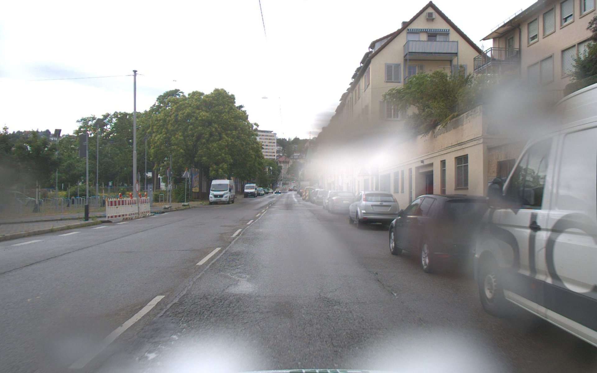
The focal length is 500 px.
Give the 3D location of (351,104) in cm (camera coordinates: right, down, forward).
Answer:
(569, -885, 5895)

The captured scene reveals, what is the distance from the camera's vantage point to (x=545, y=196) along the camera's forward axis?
5.35 meters

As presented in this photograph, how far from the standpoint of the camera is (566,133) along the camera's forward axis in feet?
16.4

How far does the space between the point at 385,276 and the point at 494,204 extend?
335 cm

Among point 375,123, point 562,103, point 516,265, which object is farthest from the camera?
point 375,123

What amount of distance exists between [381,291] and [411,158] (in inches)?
946

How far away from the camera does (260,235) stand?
53.6 feet

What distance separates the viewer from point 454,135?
74.5ft

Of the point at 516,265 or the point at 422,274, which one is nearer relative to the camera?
the point at 516,265

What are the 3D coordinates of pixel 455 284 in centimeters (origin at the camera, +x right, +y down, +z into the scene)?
(252, 159, 832)

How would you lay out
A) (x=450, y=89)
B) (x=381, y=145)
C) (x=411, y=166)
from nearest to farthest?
(x=450, y=89), (x=411, y=166), (x=381, y=145)

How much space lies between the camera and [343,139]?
72.3m

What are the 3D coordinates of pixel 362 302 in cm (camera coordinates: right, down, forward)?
(82, 156, 689)

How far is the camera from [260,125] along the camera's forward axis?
59.2 meters

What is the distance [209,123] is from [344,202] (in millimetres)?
36167

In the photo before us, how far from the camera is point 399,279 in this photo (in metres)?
8.64

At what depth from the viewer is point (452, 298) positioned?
715 cm

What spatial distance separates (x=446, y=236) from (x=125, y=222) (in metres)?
18.2

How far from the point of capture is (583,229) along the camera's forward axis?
448 cm

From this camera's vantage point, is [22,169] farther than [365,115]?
No

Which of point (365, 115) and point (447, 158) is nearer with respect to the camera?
point (447, 158)

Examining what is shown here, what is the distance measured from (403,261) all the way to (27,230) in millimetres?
13070

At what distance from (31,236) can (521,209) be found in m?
16.0
